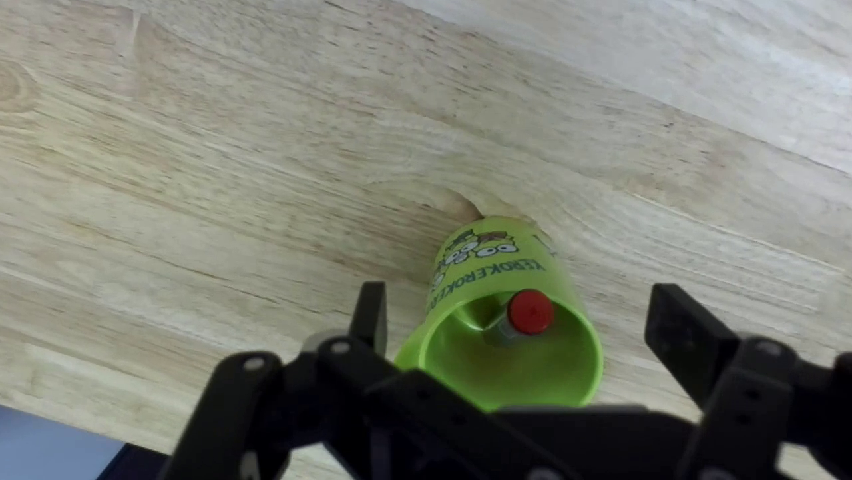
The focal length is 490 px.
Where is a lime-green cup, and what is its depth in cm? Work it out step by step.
Location: (495, 261)
Edges: (431, 286), (602, 355)
Size in the image = sqrt((602 - 431)**2 + (355 - 286)**2) = 184 px
Real size ~ 8.8 cm
Depth = focal length * real size / size in the image = 490 * 8.8 / 184 = 23.4 cm
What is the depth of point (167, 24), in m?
0.270
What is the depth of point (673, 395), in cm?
34.1
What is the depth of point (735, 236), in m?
0.295
